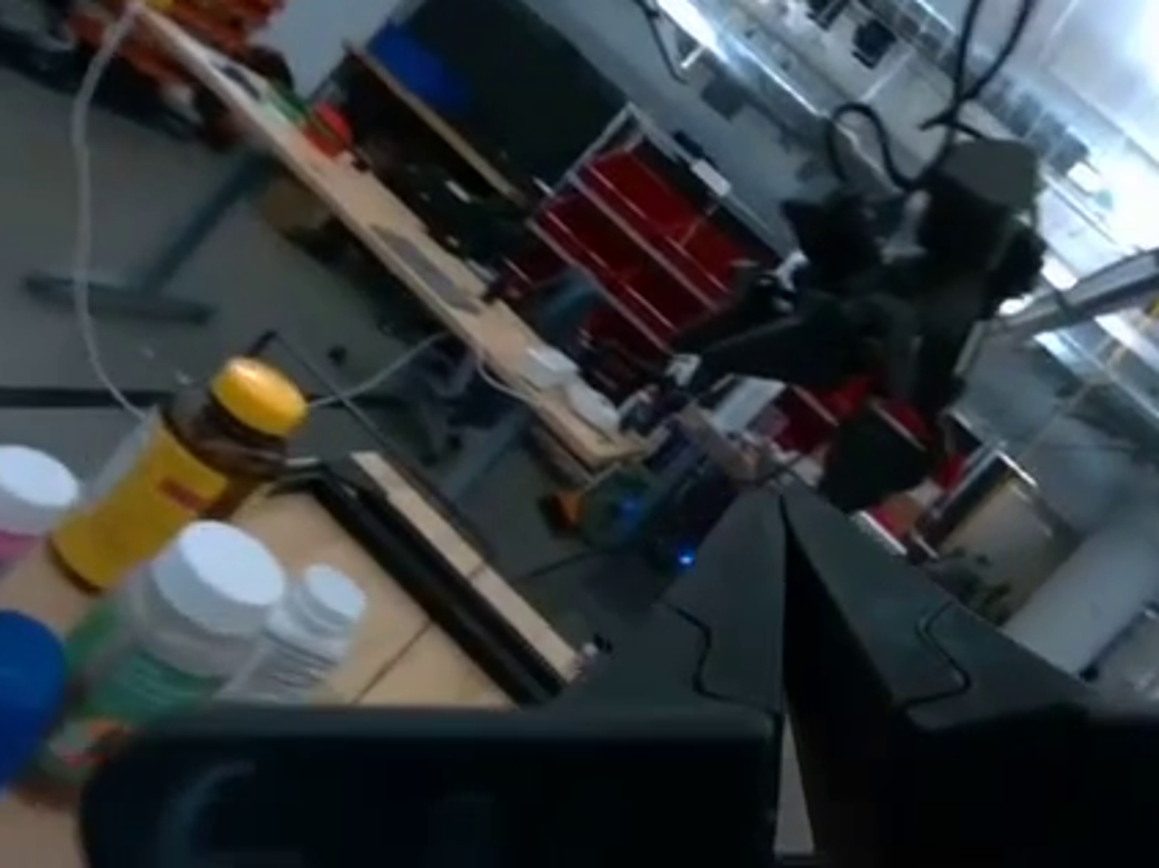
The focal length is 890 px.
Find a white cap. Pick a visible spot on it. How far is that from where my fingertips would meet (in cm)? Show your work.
Where the fingertips would meet: pixel (783, 537), depth: about 11.0 cm
White cap: pixel (215, 569), depth: about 35.9 cm
Ahead = object depth - fingertip depth = 35.9 - 11.0 = 24.9 cm
Right of the fingertips: about -20.7 cm
Down from the fingertips: about 5.7 cm
Straight-line distance = sqrt(ahead^2 + right^2 + down^2) = sqrt(24.9^2 + (-20.7)^2 + 5.7^2) = 32.9 cm
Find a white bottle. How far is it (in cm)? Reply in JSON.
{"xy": [306, 635], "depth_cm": 46.4}
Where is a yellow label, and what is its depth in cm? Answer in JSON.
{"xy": [155, 493], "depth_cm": 45.9}
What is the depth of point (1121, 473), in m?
4.13
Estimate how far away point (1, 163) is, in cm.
251.9
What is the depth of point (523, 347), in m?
2.21
